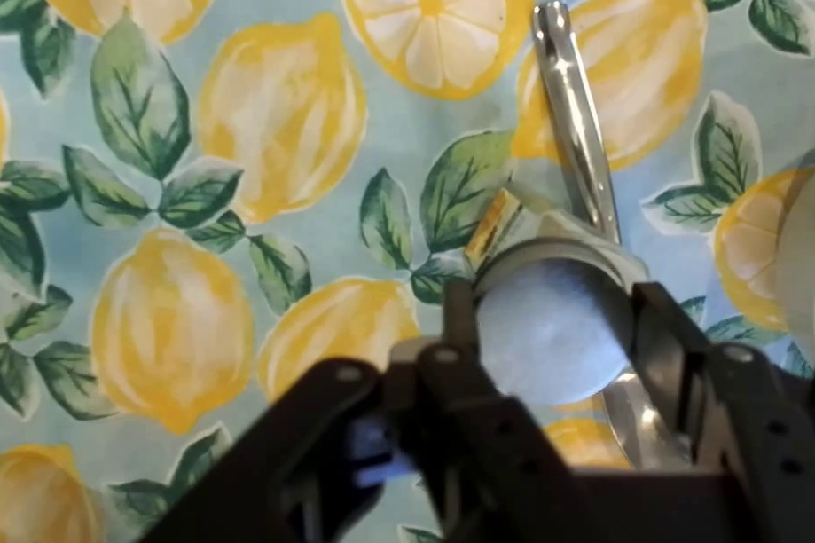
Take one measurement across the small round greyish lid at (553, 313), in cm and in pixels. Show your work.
Real size ~ 4.4 cm
Opposite edges: (552, 241), (556, 405)
Apparent size = sqrt((556 - 552)**2 + (405 - 241)**2) = 164 px
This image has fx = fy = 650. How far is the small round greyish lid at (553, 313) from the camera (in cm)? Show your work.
Depth = focal length * real size / apparent size = 650 * 4.4 / 164 = 17.4 cm
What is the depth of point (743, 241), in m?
0.29
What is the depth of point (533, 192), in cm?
25.8
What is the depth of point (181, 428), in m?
0.29
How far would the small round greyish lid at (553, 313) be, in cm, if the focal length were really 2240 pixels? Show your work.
Depth = focal length * real size / apparent size = 2240 * 4.4 / 164 = 60.1 cm
